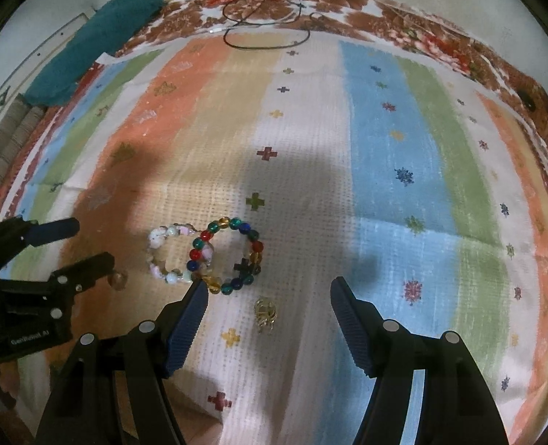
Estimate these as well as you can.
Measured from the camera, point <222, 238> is 18.3 cm away.
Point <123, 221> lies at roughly 19.3 cm from the camera.
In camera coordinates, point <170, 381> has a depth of 13.7 cm.
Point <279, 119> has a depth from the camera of 23.2 cm.
